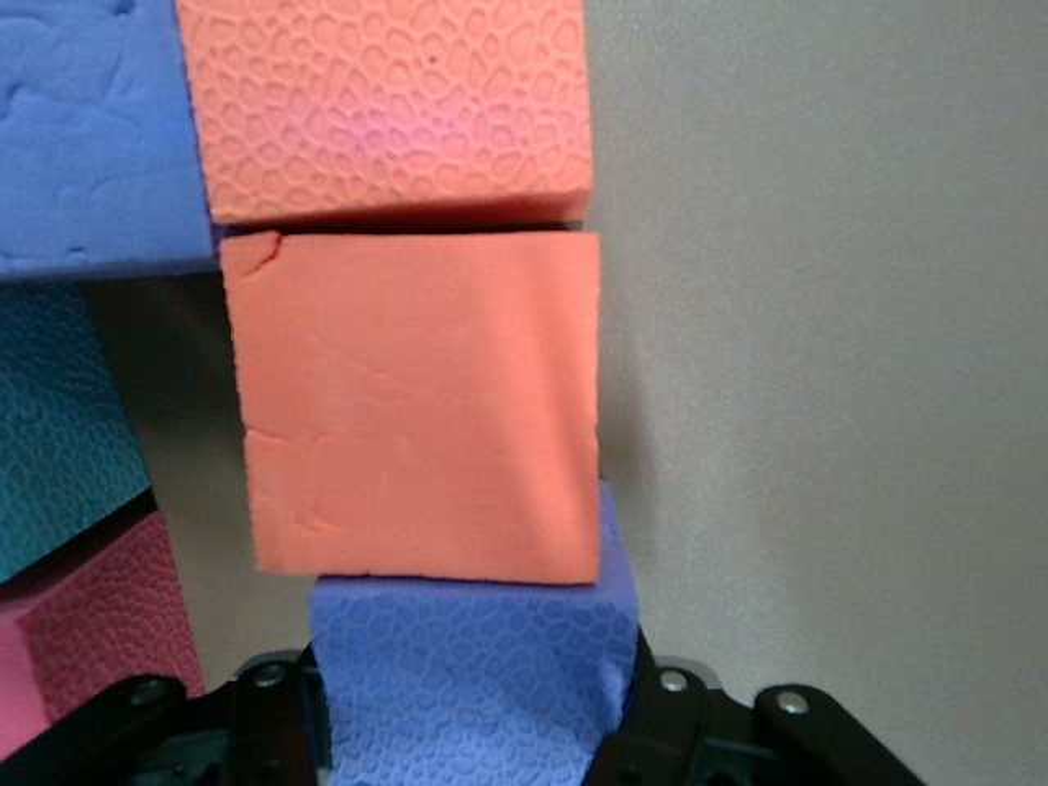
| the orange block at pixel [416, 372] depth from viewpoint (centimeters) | 10.6 |
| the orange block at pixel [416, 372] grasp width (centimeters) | 6.1 |
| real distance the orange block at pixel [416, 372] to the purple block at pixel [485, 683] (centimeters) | 5.8 |
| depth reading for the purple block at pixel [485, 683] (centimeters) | 11.5 |
